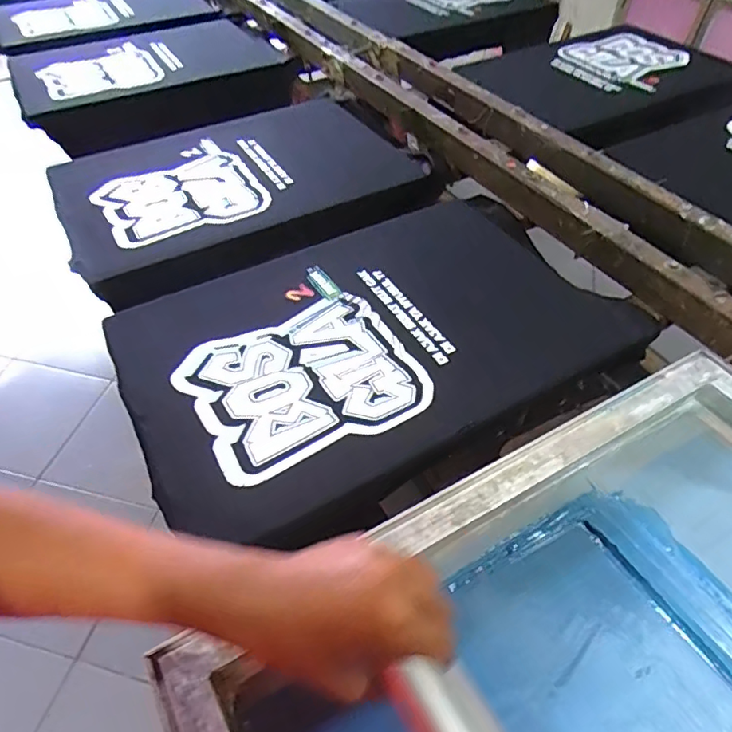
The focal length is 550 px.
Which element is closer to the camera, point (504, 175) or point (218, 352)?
point (218, 352)

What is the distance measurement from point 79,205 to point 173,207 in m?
0.148

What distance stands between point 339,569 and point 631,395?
1.442 feet

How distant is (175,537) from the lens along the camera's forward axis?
0.341m

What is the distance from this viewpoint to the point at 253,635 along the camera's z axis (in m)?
0.301

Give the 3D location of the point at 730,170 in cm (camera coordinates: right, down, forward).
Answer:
(67.2, -36.0, 100.6)

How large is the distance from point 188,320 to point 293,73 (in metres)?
0.916

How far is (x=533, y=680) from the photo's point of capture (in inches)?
17.65

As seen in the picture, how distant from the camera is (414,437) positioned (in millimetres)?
609

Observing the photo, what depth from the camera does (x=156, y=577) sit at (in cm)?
32.5

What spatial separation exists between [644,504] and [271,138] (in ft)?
3.132

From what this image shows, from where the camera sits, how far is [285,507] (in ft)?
1.854

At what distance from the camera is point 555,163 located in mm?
1014

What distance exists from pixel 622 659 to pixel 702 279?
501 mm

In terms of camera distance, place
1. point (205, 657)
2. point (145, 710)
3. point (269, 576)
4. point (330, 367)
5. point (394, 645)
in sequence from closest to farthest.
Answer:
point (394, 645) < point (269, 576) < point (205, 657) < point (330, 367) < point (145, 710)

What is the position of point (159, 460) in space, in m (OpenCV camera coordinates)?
(-0.225, 0.103, 0.596)

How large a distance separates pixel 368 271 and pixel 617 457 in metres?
0.412

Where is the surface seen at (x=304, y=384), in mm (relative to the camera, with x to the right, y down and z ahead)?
(-74, 23, 658)

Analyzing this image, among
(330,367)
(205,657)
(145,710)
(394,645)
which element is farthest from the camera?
(145,710)

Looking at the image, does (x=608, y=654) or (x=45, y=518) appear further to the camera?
(x=608, y=654)

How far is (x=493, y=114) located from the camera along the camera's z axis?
3.532 ft

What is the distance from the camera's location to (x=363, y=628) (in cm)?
28.9
